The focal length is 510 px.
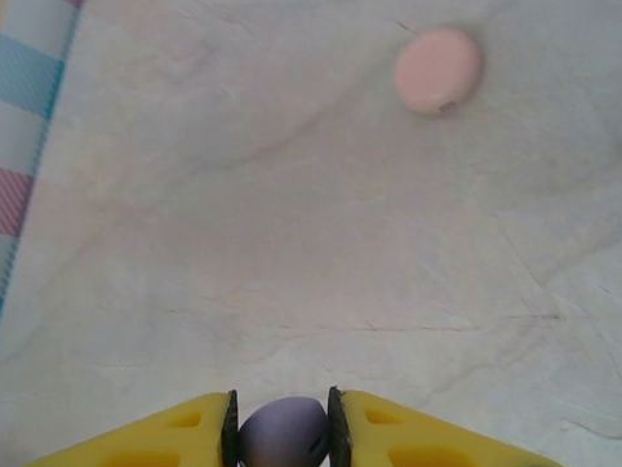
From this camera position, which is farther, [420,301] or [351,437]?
[420,301]

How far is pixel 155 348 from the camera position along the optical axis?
16.27 inches

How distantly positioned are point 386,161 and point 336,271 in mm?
75

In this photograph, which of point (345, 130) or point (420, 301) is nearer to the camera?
point (420, 301)

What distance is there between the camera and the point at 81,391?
0.466 meters

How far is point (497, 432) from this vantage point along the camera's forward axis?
24.6cm

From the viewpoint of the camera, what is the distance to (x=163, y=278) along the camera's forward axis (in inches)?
16.83

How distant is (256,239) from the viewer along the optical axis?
1.214 ft

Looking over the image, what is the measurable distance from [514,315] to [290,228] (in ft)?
0.511

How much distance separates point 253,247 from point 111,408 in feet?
0.670

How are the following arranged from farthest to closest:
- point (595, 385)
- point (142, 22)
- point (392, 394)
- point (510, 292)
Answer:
point (142, 22), point (392, 394), point (510, 292), point (595, 385)

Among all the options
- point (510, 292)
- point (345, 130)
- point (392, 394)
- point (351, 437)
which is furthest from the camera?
point (345, 130)

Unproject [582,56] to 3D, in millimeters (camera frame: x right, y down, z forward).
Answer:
(135, -88, 260)

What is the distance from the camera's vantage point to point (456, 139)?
0.291 meters

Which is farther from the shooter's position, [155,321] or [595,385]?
[155,321]

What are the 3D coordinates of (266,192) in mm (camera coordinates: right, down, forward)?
(-33, -30, 373)

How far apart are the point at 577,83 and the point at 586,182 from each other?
52 millimetres

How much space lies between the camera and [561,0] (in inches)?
10.70

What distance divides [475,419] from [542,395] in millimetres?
34

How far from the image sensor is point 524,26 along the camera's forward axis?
28.1 centimetres

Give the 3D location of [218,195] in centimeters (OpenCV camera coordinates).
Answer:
(-7.5, -3.1, 40.6)

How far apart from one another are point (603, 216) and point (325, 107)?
0.615ft

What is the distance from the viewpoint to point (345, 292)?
0.314 m
